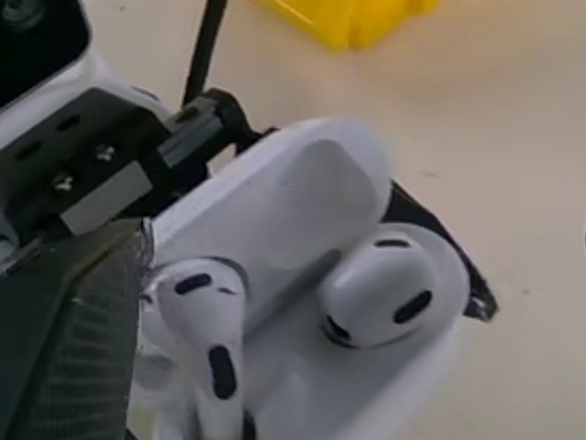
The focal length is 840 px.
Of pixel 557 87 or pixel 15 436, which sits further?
pixel 557 87

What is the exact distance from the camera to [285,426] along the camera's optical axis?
124 millimetres

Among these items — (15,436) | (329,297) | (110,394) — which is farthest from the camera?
(329,297)

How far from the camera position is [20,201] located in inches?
6.44

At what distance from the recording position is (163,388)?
12.2cm

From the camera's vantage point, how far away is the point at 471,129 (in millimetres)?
333

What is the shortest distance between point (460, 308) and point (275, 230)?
1.17 inches

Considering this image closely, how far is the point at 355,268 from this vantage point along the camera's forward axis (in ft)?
0.389

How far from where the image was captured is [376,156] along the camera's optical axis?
5.06 inches

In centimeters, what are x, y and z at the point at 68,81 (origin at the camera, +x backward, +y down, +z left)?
(-17.6, -2.9, 4.7)

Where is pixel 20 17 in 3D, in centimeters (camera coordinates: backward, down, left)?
(-15.7, -3.8, 5.1)

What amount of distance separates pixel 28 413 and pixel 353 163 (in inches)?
2.87

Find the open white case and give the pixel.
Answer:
(300, 348)

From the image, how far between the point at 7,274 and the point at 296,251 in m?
0.055

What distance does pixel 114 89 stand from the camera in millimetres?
186

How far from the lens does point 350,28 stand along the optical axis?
34.2cm

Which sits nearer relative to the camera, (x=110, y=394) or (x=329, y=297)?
(x=110, y=394)
